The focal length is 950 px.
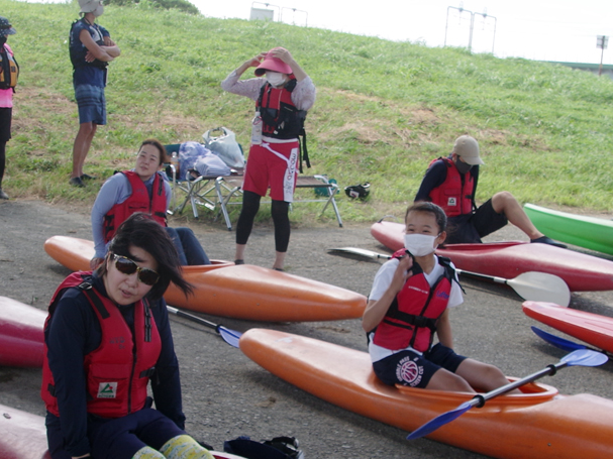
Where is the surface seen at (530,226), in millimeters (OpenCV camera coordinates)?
(1801, -18, 7724)

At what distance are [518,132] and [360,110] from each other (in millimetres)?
2669

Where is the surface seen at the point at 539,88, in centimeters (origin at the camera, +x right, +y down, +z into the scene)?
(489, -294, 2040)

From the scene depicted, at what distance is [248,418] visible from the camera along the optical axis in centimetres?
458

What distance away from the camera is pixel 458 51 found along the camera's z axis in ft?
82.1

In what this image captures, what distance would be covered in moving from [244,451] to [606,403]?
5.78 ft

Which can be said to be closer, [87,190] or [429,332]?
[429,332]

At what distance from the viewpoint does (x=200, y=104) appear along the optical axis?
47.4ft

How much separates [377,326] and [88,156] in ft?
25.8

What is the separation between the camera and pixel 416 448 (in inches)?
169

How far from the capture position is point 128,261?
9.79 ft

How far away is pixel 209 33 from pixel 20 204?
1179 cm

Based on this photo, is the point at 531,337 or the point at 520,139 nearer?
the point at 531,337

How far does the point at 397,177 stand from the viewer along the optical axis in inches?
494

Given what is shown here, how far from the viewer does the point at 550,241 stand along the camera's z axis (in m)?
8.03

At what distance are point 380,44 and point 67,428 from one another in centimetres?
2123

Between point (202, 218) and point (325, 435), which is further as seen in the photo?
point (202, 218)

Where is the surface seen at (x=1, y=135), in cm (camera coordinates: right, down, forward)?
(-284, -87, 893)

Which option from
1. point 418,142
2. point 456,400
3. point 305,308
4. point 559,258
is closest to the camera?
point 456,400

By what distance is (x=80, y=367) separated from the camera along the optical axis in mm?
3031

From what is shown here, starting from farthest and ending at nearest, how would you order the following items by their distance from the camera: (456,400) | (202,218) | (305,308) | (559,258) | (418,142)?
(418,142)
(202,218)
(559,258)
(305,308)
(456,400)

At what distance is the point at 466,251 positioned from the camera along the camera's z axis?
765 cm

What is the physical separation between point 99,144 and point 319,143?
321 centimetres
